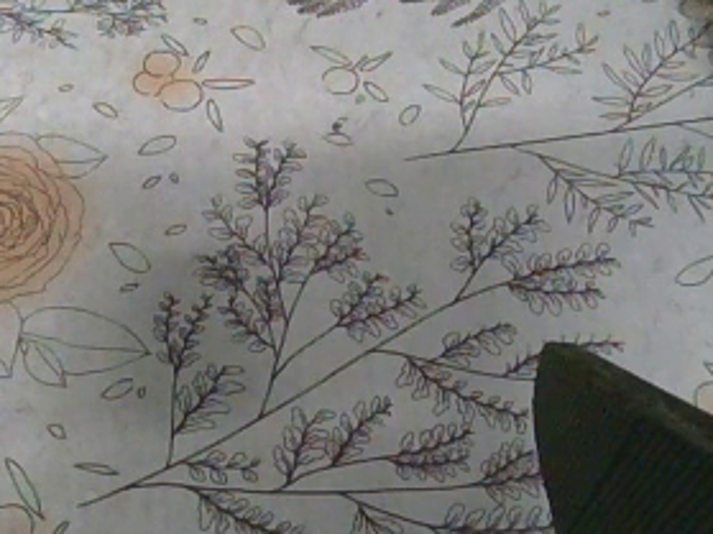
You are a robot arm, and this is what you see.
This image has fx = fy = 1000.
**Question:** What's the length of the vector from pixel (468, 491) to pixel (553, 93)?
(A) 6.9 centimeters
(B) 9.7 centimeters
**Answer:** B

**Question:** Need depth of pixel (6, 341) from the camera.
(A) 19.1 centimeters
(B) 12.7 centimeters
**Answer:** A

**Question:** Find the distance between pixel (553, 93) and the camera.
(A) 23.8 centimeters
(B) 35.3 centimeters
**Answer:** A

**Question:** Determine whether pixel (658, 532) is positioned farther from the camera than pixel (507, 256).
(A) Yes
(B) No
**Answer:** B

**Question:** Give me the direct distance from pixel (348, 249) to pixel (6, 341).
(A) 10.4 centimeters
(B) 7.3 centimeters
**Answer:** B

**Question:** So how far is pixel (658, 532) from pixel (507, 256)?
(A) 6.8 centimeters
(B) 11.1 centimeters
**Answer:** B

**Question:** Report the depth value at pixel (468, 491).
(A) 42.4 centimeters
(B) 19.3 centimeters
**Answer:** B

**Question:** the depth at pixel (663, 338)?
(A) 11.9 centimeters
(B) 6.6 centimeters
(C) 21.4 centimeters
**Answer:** C

